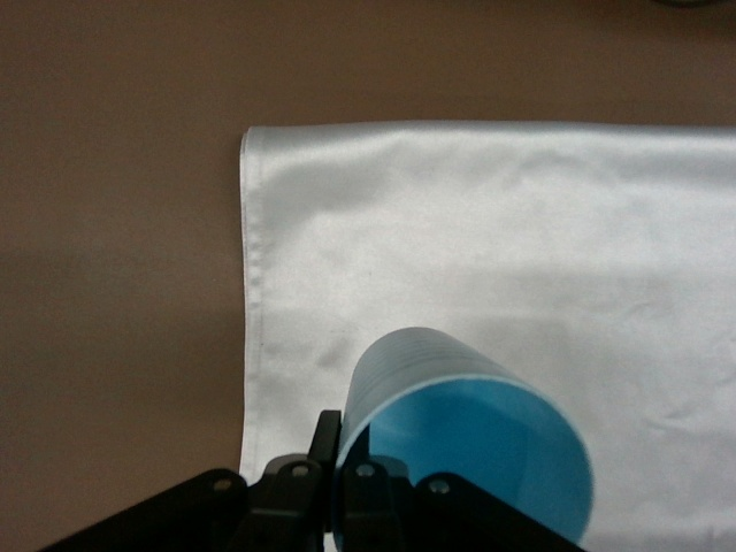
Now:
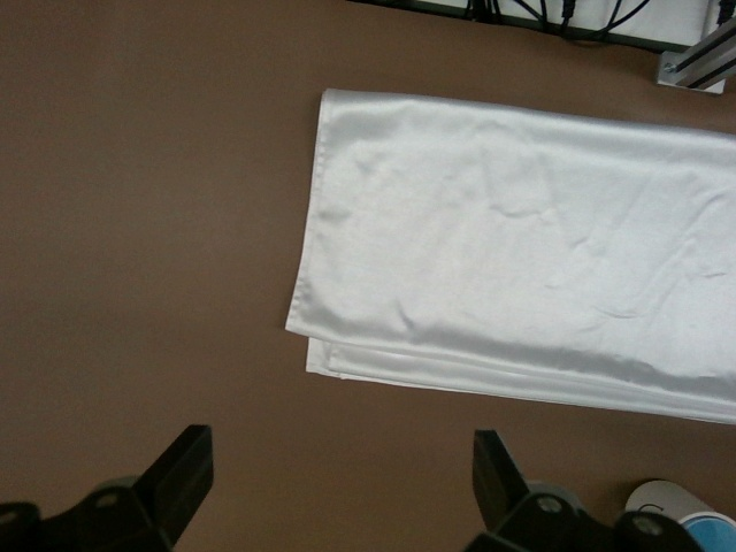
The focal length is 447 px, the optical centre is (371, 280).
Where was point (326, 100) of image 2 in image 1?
[248, 150]
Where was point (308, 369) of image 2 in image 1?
out of view
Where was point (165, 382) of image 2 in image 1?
out of view
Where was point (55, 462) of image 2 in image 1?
out of view
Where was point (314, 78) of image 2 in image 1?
[228, 112]
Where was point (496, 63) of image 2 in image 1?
[538, 52]
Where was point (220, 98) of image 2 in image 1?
[67, 164]
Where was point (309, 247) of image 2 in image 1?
[256, 408]
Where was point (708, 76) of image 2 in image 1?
out of view
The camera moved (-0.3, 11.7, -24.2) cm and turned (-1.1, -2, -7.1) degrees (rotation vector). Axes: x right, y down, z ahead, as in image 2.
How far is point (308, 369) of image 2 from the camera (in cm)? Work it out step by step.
In image 1: out of view, so can't triangulate
Depth ≈ 56.9 cm
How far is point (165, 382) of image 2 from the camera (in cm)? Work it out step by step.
In image 1: out of view, so can't triangulate
Depth ≈ 57.6 cm
